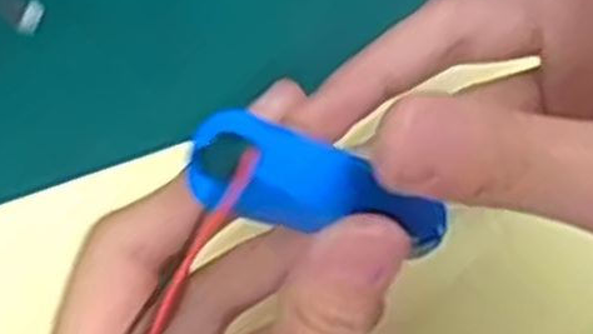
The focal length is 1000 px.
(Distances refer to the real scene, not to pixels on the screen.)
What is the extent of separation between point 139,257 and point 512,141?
0.243 ft

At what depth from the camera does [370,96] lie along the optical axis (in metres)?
0.219

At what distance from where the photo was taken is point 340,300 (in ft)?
0.631

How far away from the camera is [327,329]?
0.630ft

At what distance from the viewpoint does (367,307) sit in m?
0.193

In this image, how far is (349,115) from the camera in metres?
0.217

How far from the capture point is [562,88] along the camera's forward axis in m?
0.230

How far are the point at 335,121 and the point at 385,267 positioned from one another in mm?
38

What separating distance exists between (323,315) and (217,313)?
0.136ft

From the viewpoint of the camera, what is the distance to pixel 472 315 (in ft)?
0.993

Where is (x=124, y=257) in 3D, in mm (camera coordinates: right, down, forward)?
(-34, 18, 195)

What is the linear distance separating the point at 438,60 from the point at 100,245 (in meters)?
0.085

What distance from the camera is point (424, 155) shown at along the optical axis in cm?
18.0

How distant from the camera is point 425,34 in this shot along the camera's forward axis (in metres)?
0.225

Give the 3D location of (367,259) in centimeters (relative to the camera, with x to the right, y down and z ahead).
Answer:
(1.3, 1.7, 19.1)

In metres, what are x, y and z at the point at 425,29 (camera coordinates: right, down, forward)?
(0.029, -0.031, 0.225)
